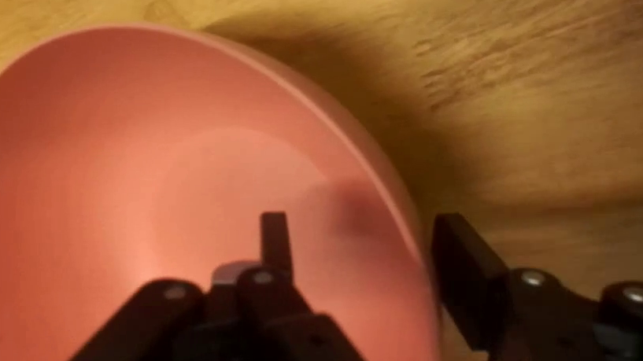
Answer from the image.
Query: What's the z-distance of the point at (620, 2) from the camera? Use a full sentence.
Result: From where the picture was taken, the point at (620, 2) is about 17.3cm away.
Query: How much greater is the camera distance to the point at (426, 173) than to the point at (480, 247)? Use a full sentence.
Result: The point at (426, 173) is farther from the camera than the point at (480, 247) by 5.7cm.
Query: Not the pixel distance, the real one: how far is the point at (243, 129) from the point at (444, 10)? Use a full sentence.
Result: A straight line from the point at (243, 129) to the point at (444, 10) would be 7.9cm long.
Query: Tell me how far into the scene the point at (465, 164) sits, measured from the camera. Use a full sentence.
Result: The point at (465, 164) has a depth from the camera of 19.9cm.
